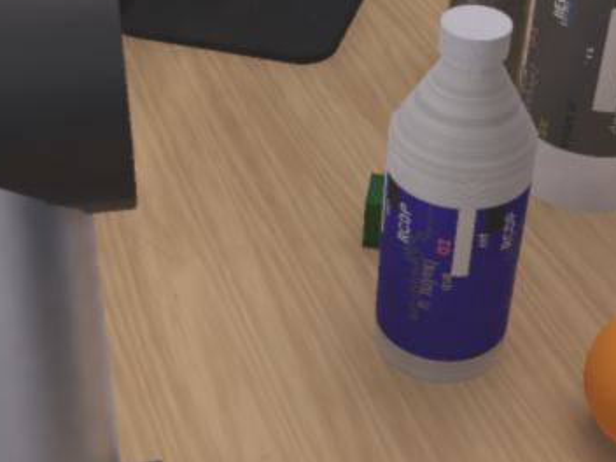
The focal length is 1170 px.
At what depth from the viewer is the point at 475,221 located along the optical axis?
517 millimetres

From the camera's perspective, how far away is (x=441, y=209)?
1.688ft

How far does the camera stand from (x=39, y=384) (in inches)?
10.69

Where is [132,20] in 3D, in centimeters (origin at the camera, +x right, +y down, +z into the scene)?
(-12.7, -15.2, 83.7)

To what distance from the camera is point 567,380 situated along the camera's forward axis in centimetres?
58.5

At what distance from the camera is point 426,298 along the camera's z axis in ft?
1.804

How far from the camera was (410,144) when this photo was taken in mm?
510

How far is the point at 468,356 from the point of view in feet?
1.878

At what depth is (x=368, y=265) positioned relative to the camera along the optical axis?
0.650 meters

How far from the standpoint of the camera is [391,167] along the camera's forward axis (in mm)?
528
